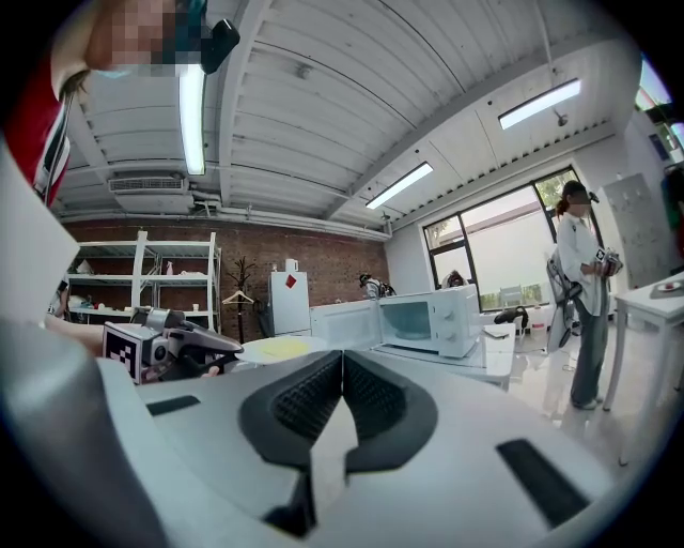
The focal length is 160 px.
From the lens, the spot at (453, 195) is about 2.52m away.
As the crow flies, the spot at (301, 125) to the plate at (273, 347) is 1.95m.
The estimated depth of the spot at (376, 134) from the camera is 1.48m.
